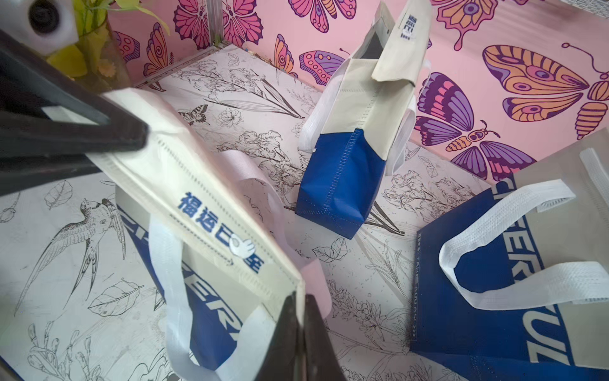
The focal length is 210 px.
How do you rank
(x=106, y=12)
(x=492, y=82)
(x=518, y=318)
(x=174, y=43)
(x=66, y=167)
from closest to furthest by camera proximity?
(x=66, y=167) → (x=518, y=318) → (x=106, y=12) → (x=492, y=82) → (x=174, y=43)

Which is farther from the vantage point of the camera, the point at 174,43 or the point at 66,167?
the point at 174,43

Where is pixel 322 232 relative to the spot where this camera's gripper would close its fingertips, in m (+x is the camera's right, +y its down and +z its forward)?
(0.042, 0.028, 0.299)

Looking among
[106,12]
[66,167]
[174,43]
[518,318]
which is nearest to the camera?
[66,167]

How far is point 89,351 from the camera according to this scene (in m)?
0.253

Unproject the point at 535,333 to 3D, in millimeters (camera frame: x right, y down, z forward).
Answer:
(211, 121, 191)

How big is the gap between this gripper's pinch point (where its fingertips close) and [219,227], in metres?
0.052

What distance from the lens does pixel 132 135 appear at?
0.316 feet

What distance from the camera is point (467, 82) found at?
0.482 metres

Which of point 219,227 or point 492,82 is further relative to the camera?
point 492,82

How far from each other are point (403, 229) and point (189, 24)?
765 millimetres

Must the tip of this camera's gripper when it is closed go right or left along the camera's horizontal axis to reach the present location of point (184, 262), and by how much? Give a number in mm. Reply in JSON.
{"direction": "left", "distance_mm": 70}

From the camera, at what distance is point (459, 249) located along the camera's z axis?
0.857 ft

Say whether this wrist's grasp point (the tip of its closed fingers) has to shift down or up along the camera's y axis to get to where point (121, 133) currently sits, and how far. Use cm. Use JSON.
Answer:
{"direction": "up", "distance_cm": 7.3}

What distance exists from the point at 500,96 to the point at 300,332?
637mm

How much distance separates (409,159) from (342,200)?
1.041ft

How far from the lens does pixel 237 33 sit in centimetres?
68.0

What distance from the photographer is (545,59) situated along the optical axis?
0.406m

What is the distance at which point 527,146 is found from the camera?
1.644ft

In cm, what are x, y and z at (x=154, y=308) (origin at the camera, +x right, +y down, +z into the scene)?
(-19.3, 15.1, 28.6)

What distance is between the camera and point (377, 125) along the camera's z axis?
22.6 cm

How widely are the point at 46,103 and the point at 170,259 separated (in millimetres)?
87

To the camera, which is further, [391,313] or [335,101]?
[391,313]

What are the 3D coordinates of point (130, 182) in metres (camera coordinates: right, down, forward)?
(-0.080, -0.002, 0.101)

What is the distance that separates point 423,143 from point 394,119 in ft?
1.629

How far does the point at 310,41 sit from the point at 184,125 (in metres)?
0.597

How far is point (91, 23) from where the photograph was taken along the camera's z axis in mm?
306
